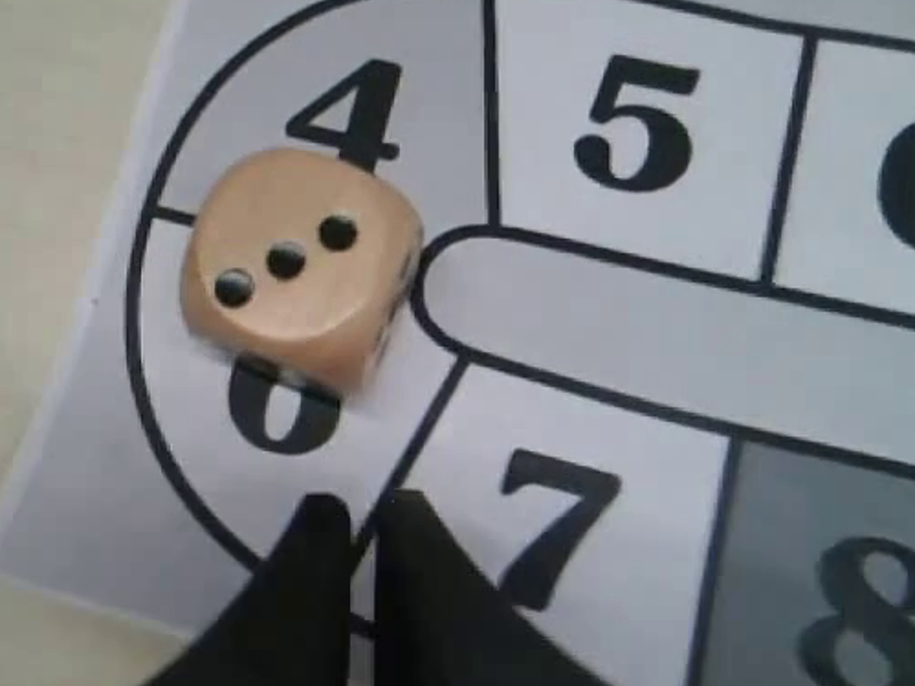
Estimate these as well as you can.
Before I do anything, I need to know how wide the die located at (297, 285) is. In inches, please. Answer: Approx. 1.2 in
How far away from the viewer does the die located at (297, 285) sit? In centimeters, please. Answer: Approx. 12.3 cm
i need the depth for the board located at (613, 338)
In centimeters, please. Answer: Approx. 14.6 cm
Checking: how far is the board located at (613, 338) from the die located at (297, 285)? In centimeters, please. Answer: Approx. 5.5 cm
